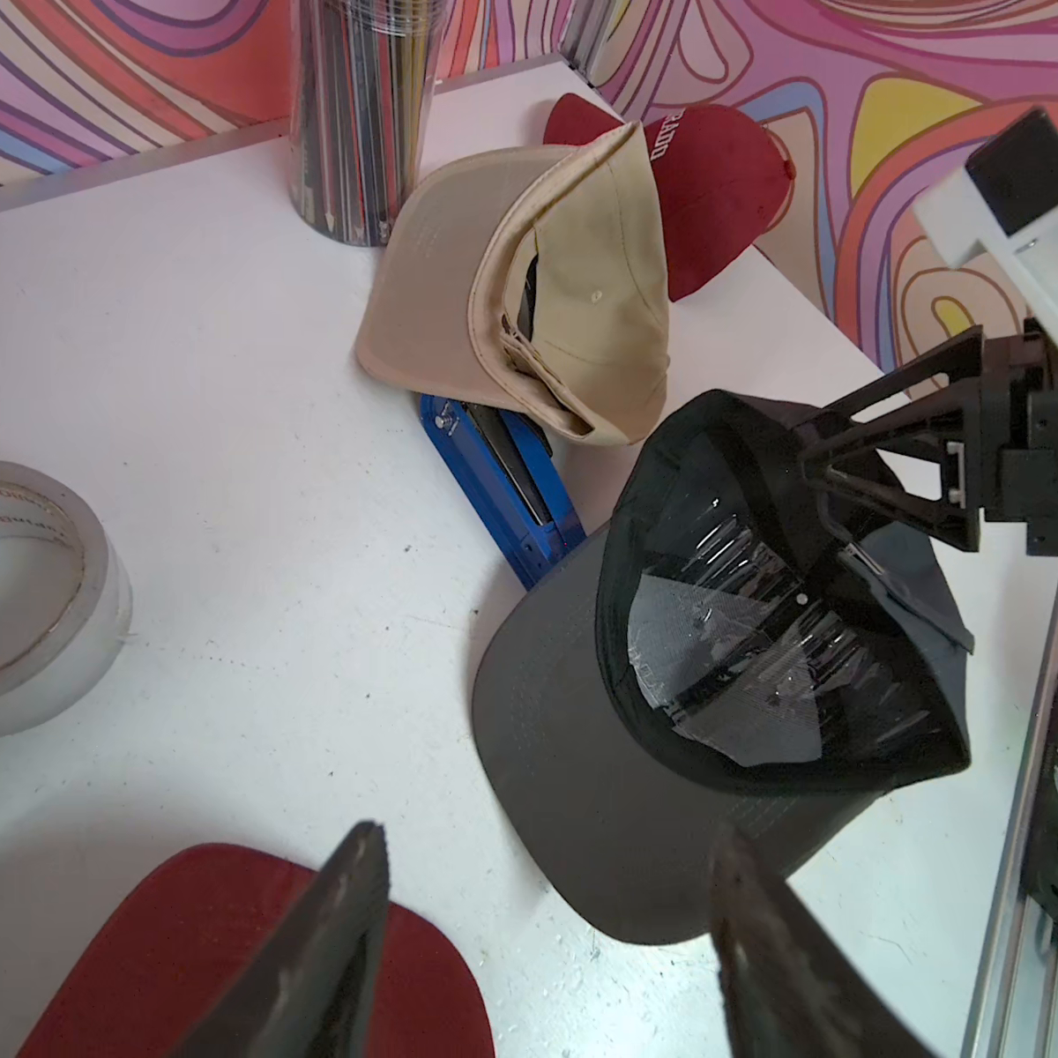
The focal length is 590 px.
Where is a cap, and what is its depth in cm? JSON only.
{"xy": [517, 302], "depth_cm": 38.4}
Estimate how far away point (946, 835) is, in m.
0.385
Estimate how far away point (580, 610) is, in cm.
32.6
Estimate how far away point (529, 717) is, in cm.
30.9
